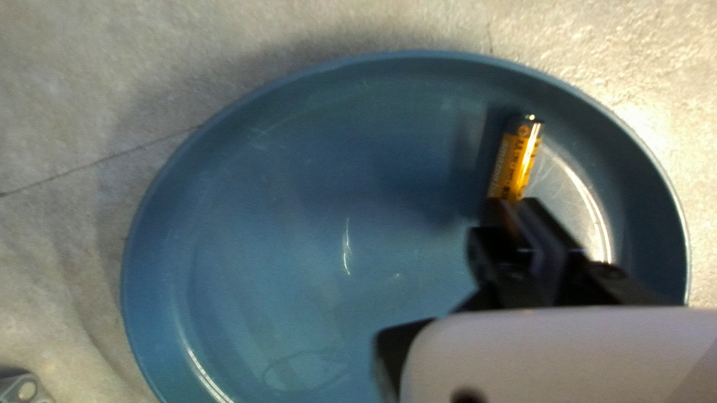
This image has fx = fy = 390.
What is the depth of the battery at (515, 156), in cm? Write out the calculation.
Actual size ~ 1.4 cm
Edges: (498, 152), (533, 162)
Apparent size = sqrt((533 - 498)**2 + (162 - 152)**2) = 36 px
Depth = focal length * actual size / apparent size = 390 * 1.4 / 36 = 15.2 cm
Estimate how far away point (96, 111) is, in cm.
16.1
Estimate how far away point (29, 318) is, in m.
0.208
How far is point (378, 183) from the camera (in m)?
0.171
